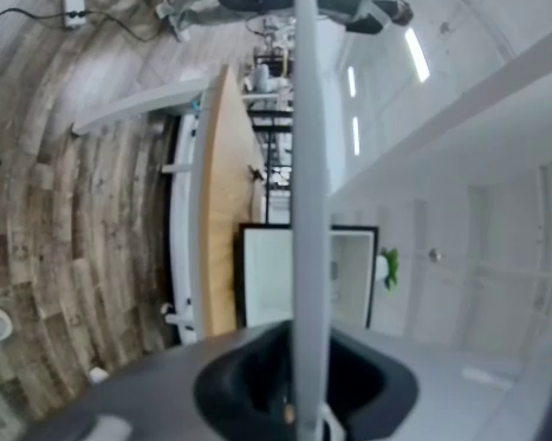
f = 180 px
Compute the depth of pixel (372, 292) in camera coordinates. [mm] Approximately 529 millimeters.
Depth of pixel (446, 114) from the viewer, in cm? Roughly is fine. Approximately 91 centimeters.
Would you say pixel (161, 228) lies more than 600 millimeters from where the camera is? Yes.
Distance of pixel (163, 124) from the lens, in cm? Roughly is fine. Approximately 122 centimeters.
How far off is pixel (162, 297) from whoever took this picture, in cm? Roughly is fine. Approximately 126 centimeters.
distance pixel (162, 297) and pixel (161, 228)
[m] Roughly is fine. Approximately 0.54 meters.
